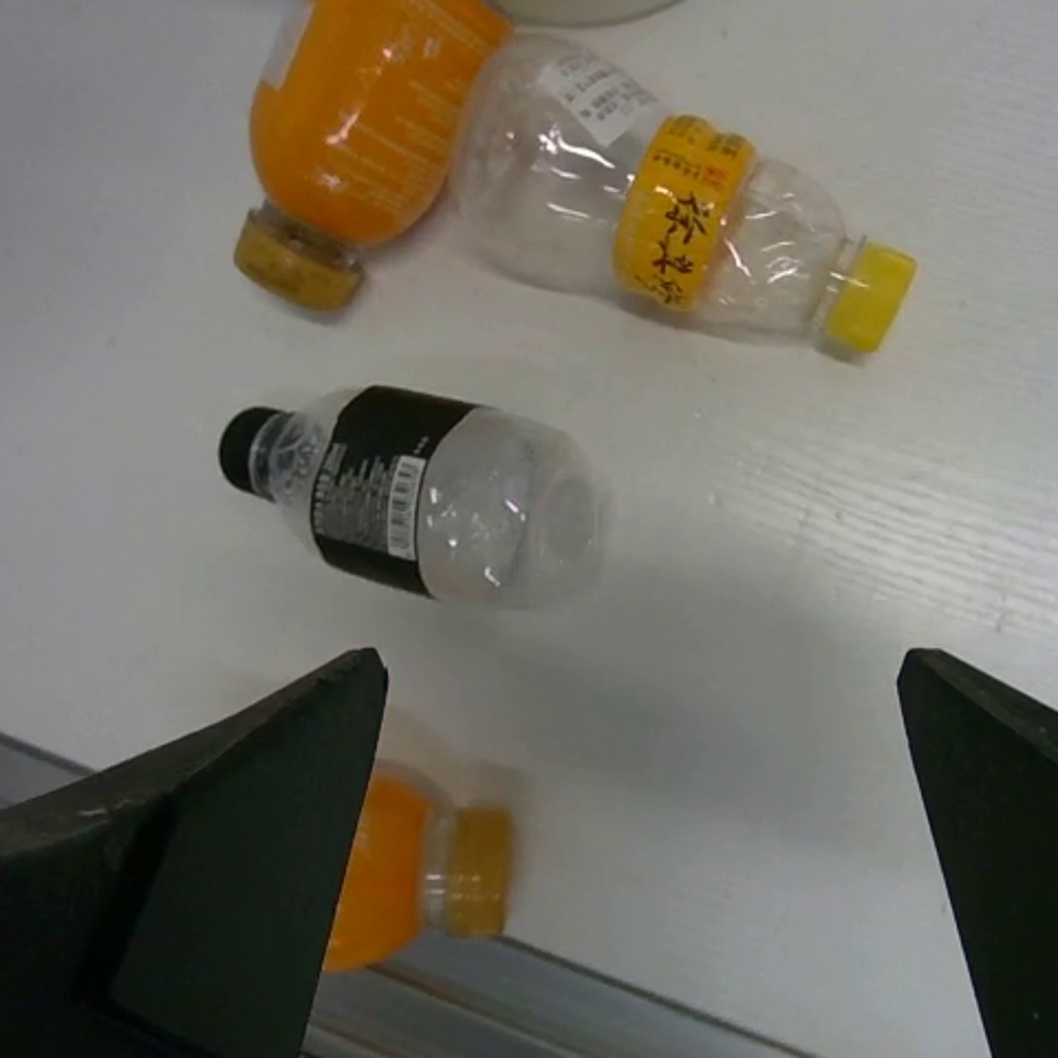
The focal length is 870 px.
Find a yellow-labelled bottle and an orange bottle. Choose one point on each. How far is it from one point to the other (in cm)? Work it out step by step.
Yellow-labelled bottle: at (587, 188), depth ≈ 26.3 cm
Orange bottle: at (366, 78), depth ≈ 26.0 cm
Offset in the image plane ≈ 7.4 cm
Depth offset = 26.3 - 26.0 = 0.3 cm
Distance = √(offset in the image plane² + depth offset²) = √(7.4² + 0.3²) = 7.4 cm
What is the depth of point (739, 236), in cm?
25.6
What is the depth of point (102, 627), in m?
0.34
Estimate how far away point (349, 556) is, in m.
0.27
